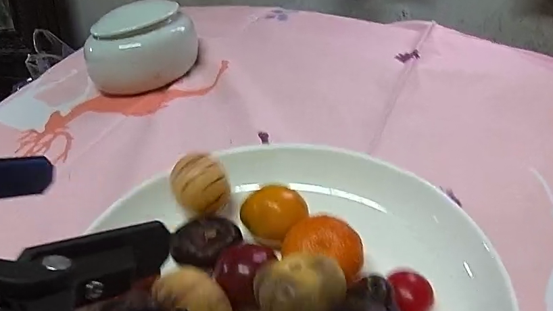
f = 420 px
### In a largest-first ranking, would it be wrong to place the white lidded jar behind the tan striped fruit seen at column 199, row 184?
Yes

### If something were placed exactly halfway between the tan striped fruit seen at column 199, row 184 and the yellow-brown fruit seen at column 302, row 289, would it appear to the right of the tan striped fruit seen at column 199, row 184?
Yes

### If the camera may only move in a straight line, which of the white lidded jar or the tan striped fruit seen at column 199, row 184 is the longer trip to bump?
The white lidded jar

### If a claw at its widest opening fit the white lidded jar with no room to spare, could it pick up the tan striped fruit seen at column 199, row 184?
Yes

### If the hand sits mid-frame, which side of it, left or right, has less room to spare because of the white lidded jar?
Left

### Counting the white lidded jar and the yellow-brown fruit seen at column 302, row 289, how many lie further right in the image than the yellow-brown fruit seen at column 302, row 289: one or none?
None

